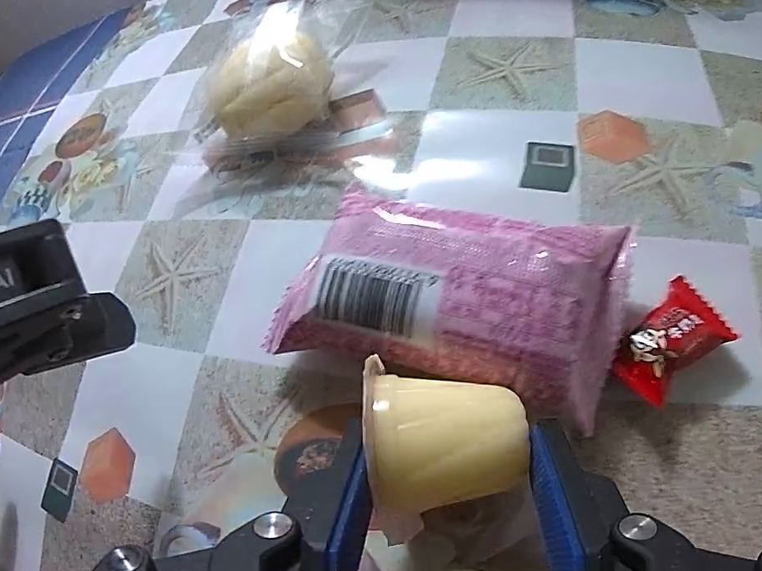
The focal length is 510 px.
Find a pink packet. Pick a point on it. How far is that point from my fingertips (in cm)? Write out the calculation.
Where the fingertips would meet: at (452, 436), depth ≈ 12.9 cm
Pink packet: at (455, 294), depth ≈ 13.5 cm
Forward = object depth − fingertip depth = 13.5 − 12.9 = 0.6 cm
Right of the fingertips ≈ 0.1 cm
Down from the fingertips ≈ -3.7 cm
Total distance = √(forward² + right² + down²) = √(0.6² + 0.1² + (-3.7)²) = 3.7 cm
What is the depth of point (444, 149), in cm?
20.6
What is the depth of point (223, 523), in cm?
14.5
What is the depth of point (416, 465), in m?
0.11
